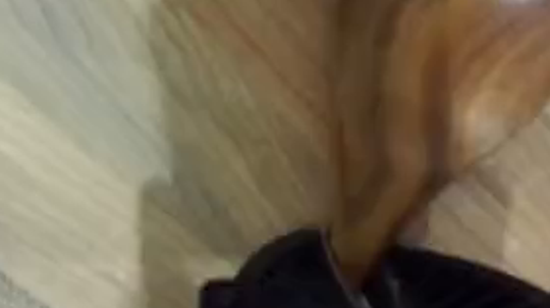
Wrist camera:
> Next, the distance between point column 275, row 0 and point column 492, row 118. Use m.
roughly 0.061 m
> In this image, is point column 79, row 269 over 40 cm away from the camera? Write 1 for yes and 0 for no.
0
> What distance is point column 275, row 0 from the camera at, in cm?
It's 18.8 cm away.
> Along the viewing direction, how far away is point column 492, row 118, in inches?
The camera is 6.6 in from point column 492, row 118.
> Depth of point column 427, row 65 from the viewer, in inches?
About 6.6 in.
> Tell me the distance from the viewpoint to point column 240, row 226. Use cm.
Roughly 20.2 cm.
